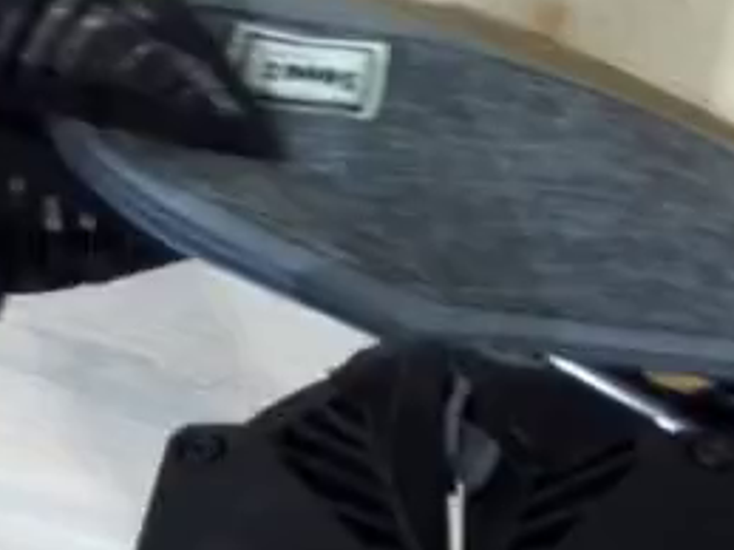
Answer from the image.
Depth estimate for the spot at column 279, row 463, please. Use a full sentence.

The range from the camera to the spot at column 279, row 463 is 14.2 centimeters.

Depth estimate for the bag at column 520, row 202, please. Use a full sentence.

The range from the camera to the bag at column 520, row 202 is 23.4 centimeters.

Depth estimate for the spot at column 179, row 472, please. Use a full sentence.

The range from the camera to the spot at column 179, row 472 is 14.1 centimeters.

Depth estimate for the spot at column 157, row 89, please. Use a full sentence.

The range from the camera to the spot at column 157, row 89 is 22.6 centimeters.

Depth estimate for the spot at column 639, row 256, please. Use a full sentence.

The range from the camera to the spot at column 639, row 256 is 22.9 centimeters.

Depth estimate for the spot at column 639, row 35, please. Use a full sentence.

The range from the camera to the spot at column 639, row 35 is 28.6 centimeters.

